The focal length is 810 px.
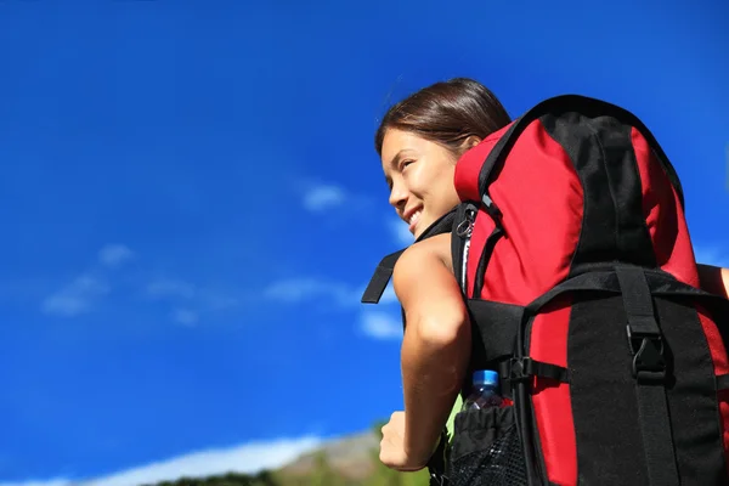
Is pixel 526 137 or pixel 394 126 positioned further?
pixel 394 126

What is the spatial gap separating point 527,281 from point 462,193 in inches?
18.3

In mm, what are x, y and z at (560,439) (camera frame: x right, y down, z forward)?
(490, 490, 2010)

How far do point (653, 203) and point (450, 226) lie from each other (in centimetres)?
72

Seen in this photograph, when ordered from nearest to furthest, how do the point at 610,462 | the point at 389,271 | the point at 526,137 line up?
the point at 610,462, the point at 526,137, the point at 389,271

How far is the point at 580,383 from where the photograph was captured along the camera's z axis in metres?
2.03

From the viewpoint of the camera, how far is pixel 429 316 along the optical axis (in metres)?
2.15

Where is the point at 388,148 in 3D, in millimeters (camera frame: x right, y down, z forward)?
(96, -380, 3250)

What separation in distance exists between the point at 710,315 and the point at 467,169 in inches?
31.8

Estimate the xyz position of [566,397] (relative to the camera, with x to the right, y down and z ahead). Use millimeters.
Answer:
(511, 391, 2033)

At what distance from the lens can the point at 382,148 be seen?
3.35m

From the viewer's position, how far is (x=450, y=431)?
9.71 ft

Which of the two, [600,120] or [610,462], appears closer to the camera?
[610,462]

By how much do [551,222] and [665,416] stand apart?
1.87 ft

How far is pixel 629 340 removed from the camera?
2039mm

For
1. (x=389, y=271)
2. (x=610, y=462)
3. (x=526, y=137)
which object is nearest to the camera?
(x=610, y=462)

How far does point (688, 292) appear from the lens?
2.15 metres

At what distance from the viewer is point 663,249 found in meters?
2.32

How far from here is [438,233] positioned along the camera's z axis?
110 inches

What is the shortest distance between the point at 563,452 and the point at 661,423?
9.9 inches

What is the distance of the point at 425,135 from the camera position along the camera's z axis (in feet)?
10.5

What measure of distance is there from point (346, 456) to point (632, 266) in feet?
26.1

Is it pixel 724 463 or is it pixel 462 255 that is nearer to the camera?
pixel 724 463
